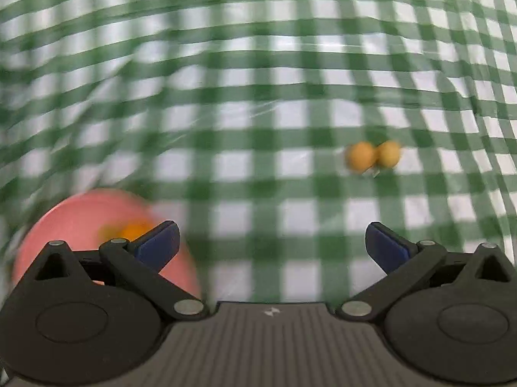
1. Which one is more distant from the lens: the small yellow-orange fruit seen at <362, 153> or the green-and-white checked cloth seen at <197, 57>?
green-and-white checked cloth
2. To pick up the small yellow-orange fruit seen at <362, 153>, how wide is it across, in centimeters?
3.1
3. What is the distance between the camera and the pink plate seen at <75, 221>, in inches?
8.8
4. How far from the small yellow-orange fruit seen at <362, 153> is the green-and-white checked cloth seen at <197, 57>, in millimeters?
233
